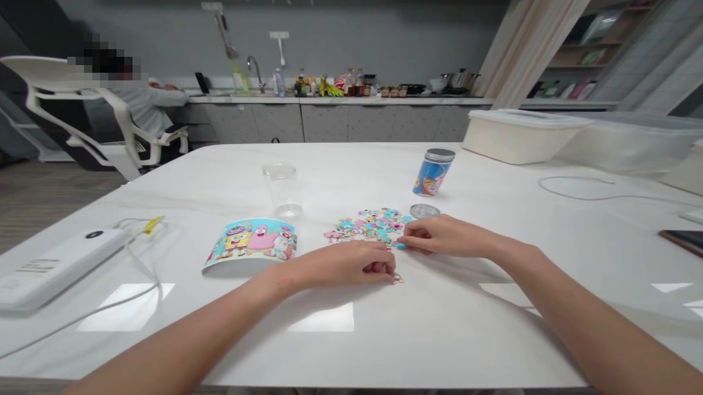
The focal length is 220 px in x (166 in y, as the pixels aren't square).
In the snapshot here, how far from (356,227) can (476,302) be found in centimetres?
20.7

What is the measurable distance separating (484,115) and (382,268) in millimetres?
742

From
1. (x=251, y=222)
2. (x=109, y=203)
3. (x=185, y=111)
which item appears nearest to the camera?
(x=251, y=222)

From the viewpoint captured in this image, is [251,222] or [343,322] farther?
[251,222]

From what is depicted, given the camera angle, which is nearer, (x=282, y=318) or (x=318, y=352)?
(x=318, y=352)

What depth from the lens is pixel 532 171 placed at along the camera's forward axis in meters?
0.638

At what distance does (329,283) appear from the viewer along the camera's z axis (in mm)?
214

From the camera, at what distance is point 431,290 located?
0.854ft

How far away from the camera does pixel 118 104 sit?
1.202 meters

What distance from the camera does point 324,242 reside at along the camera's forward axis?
336mm

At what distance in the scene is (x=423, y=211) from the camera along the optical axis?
1.419 feet

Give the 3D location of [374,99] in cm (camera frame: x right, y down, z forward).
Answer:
(18.4, -107.4, 194.4)

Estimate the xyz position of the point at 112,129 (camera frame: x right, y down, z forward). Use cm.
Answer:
(-151.8, -56.9, 133.3)

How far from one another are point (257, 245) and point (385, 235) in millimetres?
199

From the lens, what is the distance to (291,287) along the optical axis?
199 millimetres

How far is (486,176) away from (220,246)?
2.046ft

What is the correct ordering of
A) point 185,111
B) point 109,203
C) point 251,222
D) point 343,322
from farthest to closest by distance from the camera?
point 185,111
point 109,203
point 251,222
point 343,322

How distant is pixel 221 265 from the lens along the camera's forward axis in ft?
0.868

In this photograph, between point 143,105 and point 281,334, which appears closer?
point 281,334

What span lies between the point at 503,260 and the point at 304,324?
23.4 centimetres

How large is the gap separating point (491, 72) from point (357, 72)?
112.4cm

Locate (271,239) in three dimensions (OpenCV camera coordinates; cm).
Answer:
(-11.4, 7.9, 29.4)

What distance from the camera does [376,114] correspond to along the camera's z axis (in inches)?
77.21
